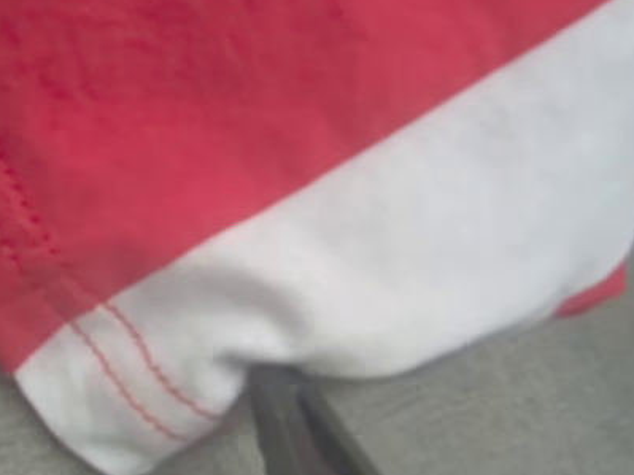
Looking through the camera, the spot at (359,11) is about ten centimetres away.
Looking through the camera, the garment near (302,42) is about nine centimetres away.
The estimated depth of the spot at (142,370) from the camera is nine centimetres.
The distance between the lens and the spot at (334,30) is ten centimetres.
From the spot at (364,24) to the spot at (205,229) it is three centimetres.
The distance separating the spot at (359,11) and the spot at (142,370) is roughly five centimetres.
